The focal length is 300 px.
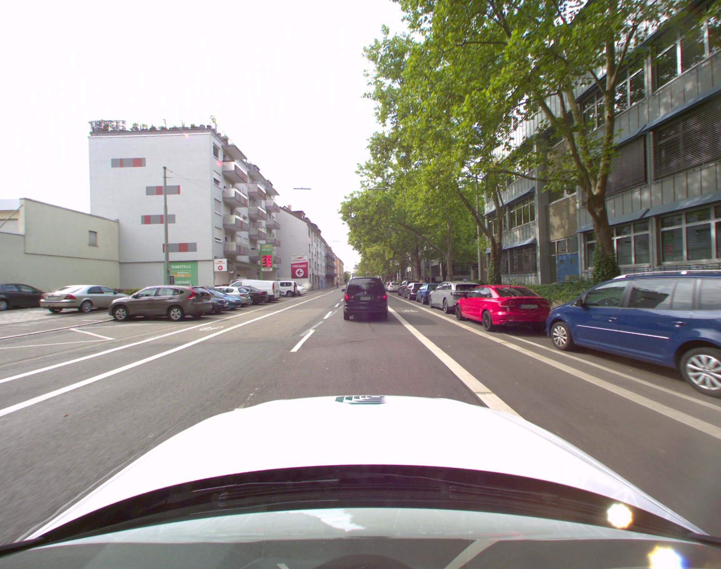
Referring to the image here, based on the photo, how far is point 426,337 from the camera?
319 inches

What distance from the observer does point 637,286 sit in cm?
514

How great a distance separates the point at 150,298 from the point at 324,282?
65.2 metres

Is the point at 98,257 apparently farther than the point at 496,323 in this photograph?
Yes

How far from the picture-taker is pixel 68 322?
12719 millimetres

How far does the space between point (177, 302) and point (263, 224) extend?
112ft

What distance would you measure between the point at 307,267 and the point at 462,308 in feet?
150

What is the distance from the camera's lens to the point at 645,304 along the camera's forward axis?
5.07 m

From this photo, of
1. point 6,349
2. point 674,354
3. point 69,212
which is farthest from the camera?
point 69,212

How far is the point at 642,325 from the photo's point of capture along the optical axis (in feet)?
16.1

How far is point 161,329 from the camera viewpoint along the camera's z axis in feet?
36.8

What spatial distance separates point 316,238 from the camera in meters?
65.8

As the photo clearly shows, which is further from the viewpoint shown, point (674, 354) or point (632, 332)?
point (632, 332)

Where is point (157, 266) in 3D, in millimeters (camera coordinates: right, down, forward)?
(-19904, -1721, 29440)

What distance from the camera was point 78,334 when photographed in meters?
10.2

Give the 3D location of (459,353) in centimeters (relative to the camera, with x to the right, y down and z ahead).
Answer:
(204, 141, 635)

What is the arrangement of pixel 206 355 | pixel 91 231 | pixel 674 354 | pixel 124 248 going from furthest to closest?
pixel 124 248 > pixel 91 231 > pixel 206 355 > pixel 674 354

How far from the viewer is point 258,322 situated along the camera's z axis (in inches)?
467

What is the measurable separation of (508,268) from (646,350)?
23417 millimetres

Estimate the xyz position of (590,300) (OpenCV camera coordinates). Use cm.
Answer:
(461, 31, 617)

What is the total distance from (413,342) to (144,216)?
32.3 meters

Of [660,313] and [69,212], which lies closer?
[660,313]

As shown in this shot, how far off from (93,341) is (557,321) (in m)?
12.8
